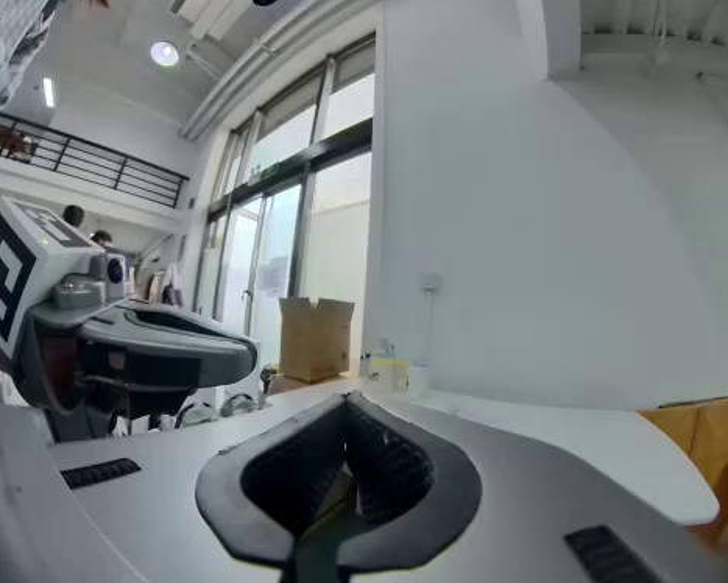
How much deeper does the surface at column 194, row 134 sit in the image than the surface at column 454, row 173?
about 2.59 m
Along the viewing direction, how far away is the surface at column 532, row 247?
about 0.91 m
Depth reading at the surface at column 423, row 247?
about 1.19 m
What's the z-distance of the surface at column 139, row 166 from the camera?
about 3.05 m
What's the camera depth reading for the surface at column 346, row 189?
about 2.00 m
